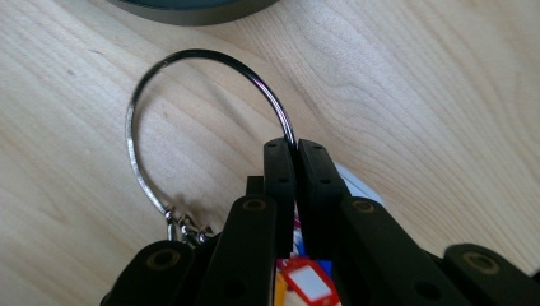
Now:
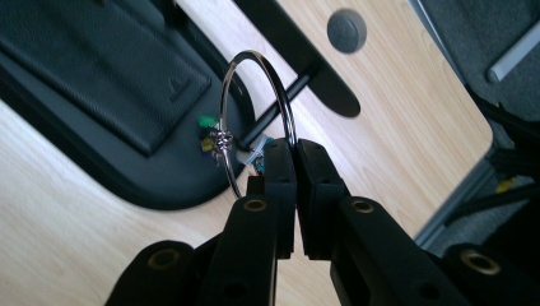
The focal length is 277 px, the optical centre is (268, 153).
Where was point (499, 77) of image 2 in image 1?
out of view
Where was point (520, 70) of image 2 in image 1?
out of view
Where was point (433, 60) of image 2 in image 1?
out of view
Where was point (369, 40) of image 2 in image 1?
out of view
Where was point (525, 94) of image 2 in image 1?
out of view
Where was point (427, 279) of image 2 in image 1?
on the gripper
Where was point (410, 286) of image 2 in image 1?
on the gripper
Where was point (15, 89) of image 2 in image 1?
out of view
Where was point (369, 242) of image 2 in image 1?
on the gripper
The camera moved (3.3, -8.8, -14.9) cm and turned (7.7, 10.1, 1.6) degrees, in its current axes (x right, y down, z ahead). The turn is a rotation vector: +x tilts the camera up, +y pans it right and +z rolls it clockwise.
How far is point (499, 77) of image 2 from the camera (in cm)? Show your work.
Match in image 1: out of view, so can't triangulate
Depth ≈ 122.4 cm
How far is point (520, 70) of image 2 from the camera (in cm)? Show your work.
Match in image 1: out of view, so can't triangulate
Depth ≈ 128.7 cm
